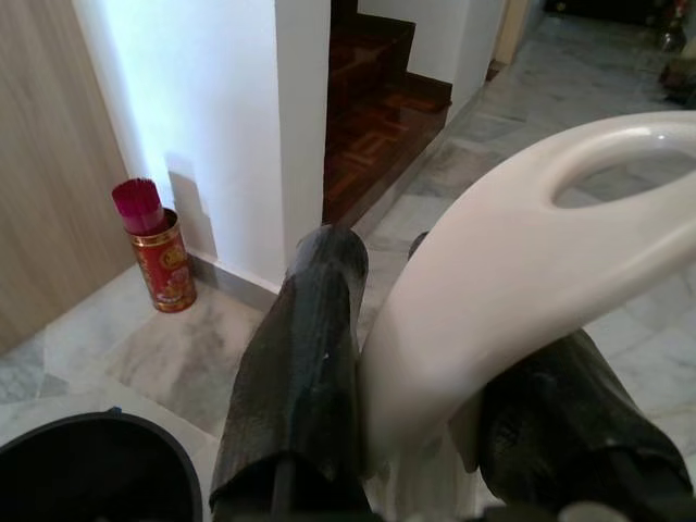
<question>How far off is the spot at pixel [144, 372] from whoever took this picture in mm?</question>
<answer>around 911 mm</answer>
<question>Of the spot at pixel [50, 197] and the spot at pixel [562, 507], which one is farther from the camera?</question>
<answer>the spot at pixel [50, 197]</answer>
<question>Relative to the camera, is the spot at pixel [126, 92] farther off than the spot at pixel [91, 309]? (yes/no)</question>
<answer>no</answer>
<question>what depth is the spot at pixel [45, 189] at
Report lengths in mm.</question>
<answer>around 867 mm</answer>
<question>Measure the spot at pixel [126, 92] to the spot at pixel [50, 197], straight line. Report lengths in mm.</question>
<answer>around 262 mm</answer>
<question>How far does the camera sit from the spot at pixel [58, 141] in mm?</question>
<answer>around 856 mm</answer>
